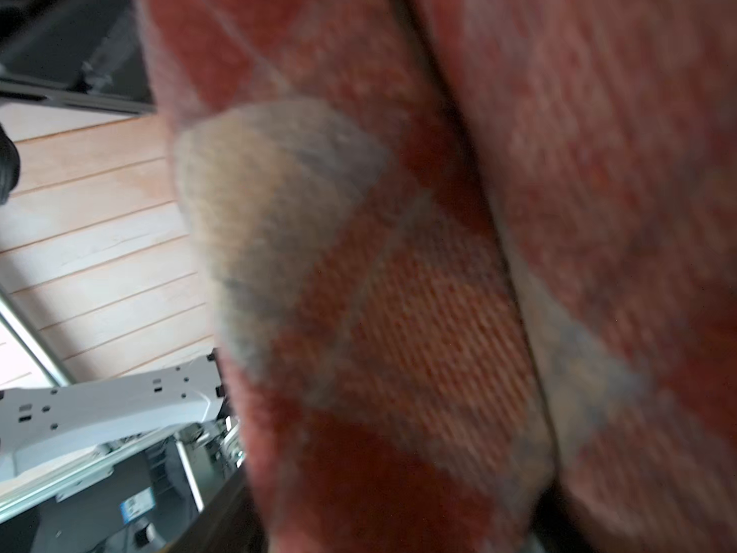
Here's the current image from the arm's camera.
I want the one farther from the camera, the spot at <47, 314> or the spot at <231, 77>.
the spot at <47, 314>
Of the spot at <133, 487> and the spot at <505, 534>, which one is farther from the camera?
the spot at <133, 487>
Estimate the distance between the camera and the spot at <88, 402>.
34.2 cm
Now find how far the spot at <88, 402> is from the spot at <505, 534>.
41.3 cm
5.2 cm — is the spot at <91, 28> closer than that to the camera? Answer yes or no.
no
